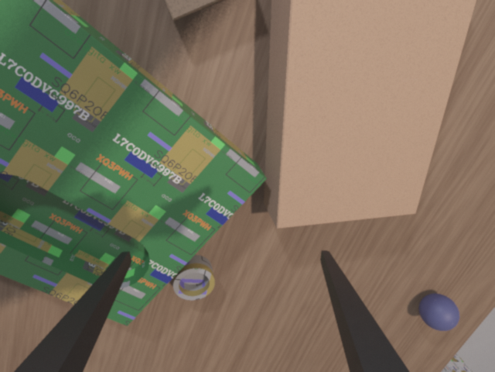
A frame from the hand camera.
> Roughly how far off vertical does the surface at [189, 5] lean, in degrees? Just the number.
89
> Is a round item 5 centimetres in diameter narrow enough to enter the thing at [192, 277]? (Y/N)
N
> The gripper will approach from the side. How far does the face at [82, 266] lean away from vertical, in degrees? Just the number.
0
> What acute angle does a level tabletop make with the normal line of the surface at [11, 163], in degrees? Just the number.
90
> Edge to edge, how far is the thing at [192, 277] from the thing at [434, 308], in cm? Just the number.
25
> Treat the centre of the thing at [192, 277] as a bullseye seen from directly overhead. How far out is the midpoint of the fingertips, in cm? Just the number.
12
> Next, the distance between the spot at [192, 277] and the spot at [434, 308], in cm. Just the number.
27
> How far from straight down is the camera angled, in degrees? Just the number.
28
